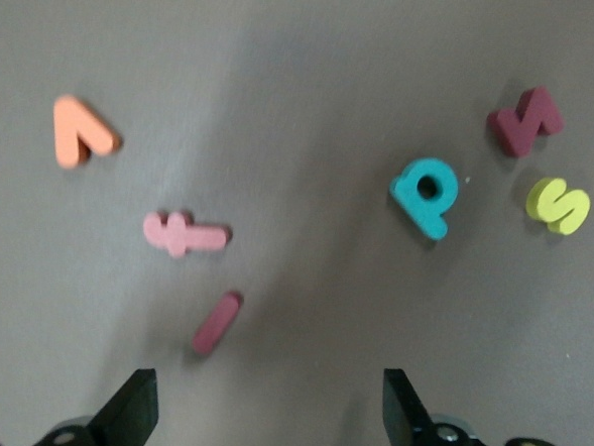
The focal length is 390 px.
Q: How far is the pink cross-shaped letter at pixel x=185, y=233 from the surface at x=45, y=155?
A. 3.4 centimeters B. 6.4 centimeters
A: B. 6.4 centimeters
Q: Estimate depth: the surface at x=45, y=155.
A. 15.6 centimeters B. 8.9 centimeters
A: A. 15.6 centimeters
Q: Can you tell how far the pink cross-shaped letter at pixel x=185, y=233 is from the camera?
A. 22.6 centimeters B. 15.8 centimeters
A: B. 15.8 centimeters
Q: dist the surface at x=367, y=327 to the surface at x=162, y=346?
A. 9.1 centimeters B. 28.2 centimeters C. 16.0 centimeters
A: A. 9.1 centimeters
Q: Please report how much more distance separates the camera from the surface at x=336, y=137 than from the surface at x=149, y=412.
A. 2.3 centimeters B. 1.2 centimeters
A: A. 2.3 centimeters
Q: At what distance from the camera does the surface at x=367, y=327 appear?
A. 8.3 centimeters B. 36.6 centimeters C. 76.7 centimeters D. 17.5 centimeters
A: D. 17.5 centimeters
